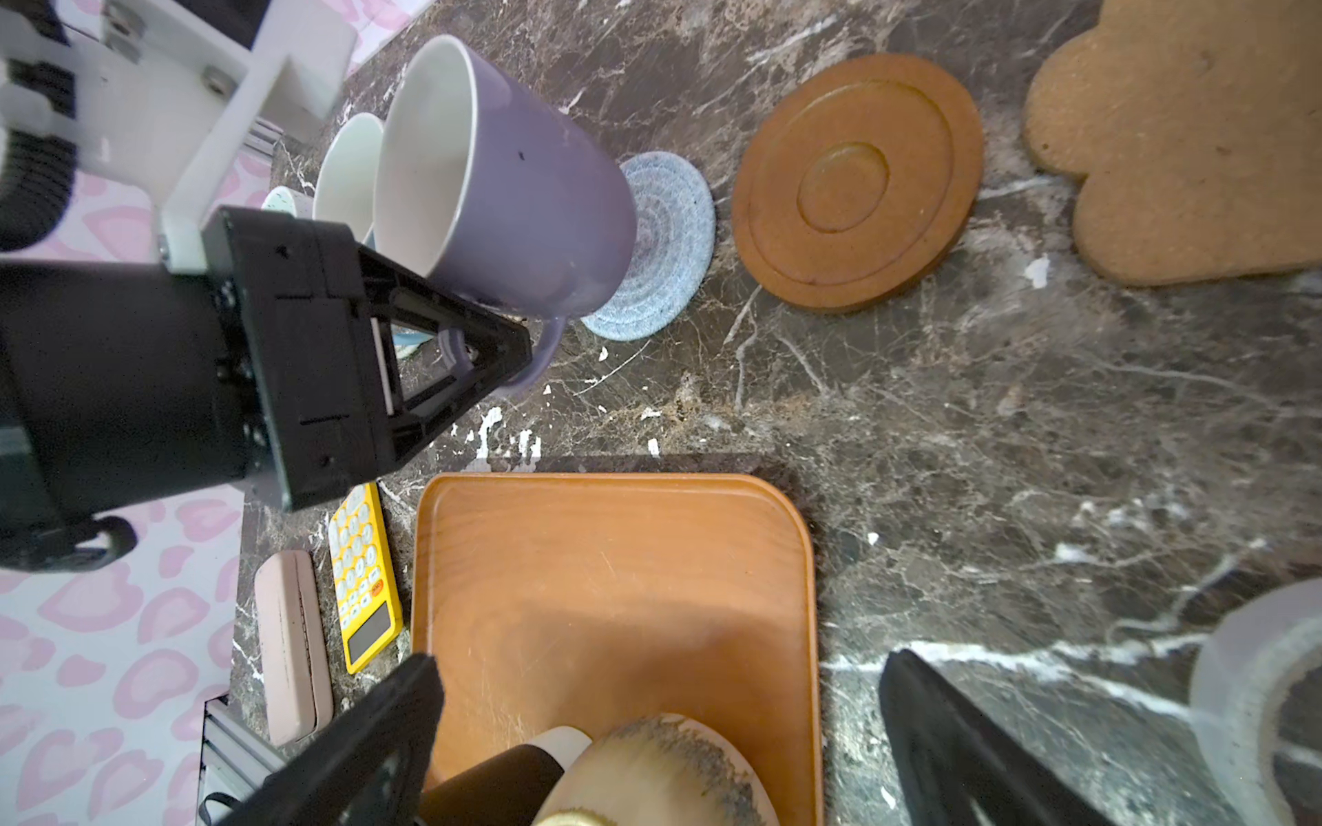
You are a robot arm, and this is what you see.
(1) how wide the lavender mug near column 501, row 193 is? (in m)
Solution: My estimate is 0.077 m.
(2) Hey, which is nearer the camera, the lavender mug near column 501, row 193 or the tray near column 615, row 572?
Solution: the lavender mug
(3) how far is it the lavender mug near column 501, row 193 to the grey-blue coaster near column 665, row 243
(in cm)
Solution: ~12.5 cm
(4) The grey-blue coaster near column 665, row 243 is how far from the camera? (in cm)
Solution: About 27.0 cm.
